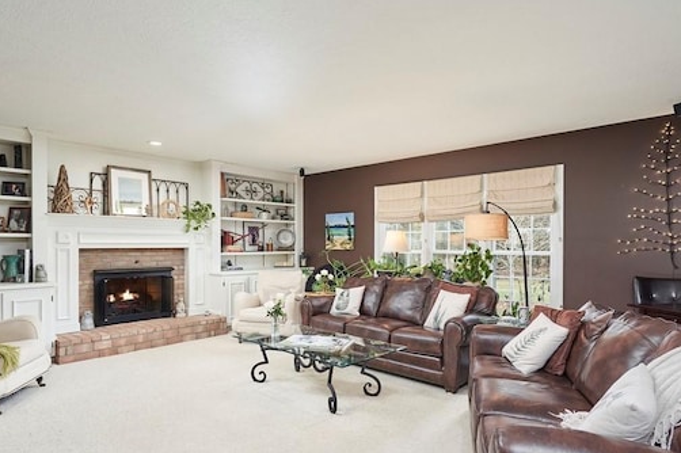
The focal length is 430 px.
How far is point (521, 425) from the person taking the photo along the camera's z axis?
59.8 inches

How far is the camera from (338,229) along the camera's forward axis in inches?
287

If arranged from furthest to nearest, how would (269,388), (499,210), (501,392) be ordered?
(499,210)
(269,388)
(501,392)

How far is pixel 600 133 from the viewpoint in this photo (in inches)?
190

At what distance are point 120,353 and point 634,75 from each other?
5710 millimetres

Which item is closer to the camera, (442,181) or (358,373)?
(358,373)

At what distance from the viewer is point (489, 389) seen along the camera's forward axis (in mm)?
2430

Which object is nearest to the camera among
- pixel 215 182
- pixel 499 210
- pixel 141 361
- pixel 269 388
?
pixel 269 388

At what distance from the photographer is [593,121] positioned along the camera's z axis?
462cm

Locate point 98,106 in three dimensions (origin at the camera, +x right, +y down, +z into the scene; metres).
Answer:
(-2.25, -1.11, 3.94)

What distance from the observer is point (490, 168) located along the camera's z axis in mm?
5648

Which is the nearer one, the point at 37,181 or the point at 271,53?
the point at 271,53

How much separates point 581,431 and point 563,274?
397cm

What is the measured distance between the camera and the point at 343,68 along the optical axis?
10.3ft

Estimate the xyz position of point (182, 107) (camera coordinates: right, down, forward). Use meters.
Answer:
(-1.49, -1.11, 4.02)

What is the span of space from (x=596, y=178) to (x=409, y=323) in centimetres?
261

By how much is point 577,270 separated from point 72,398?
523 cm

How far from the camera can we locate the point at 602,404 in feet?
5.58

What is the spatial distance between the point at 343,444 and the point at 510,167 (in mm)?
4094

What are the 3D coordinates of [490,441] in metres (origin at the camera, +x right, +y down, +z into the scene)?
(0.54, 0.78, 1.53)

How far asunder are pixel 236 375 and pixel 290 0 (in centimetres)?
330

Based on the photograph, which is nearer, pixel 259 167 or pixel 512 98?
pixel 512 98

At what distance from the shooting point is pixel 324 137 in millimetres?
5182
